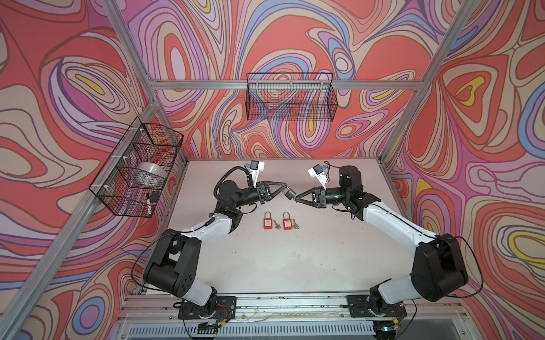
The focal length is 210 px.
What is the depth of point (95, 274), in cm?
63.8
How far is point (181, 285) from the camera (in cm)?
44.2
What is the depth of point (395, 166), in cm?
117.6
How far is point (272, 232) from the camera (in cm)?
94.4
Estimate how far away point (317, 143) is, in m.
1.22
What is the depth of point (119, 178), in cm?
70.6
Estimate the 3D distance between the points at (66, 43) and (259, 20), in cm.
59.4
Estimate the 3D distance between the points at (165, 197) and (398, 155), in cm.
126.6
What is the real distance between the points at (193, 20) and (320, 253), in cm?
103.3
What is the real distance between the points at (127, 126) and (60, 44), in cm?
26.6
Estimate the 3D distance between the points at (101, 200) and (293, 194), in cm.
60.0
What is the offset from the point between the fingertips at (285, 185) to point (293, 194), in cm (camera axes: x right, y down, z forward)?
3.1, 3.1, 0.6
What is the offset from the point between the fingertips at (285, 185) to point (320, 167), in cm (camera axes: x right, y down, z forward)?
12.3, -6.4, -0.9
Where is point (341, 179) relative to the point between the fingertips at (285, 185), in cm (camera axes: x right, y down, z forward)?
18.2, -2.2, -5.3
